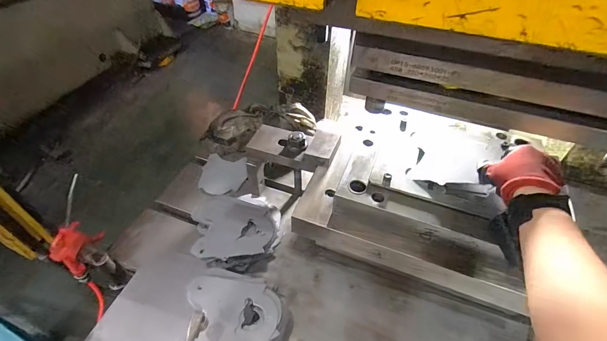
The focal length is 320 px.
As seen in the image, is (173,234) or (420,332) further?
(173,234)

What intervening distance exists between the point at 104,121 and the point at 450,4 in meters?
2.865

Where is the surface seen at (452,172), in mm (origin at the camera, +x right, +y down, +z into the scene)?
(242, 4, 514)

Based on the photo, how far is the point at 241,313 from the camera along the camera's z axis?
19.43 inches

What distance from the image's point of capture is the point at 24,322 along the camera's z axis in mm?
1264

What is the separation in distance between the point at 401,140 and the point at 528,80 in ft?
0.949

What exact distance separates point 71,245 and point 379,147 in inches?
23.26

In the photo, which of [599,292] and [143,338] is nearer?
[599,292]

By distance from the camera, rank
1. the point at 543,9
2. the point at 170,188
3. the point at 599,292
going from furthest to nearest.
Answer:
the point at 170,188
the point at 599,292
the point at 543,9

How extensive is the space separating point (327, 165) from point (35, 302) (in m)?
1.496

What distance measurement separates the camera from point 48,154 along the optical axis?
217.2 cm

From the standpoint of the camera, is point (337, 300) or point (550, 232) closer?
point (550, 232)

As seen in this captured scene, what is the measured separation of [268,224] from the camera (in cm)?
60.9

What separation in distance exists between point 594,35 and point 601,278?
0.206 m

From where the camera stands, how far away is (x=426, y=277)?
486 mm

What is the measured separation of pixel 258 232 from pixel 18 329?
4.145ft

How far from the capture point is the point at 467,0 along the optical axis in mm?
184

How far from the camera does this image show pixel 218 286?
0.523 meters

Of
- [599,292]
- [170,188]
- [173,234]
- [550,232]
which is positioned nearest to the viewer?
[599,292]

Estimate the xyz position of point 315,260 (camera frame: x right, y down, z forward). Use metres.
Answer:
(0.025, 0.178, 0.626)

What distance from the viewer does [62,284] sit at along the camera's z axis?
56.96 inches

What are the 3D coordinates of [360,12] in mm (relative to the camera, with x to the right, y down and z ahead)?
(38, -104, 210)

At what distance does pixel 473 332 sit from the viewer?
53.7 cm
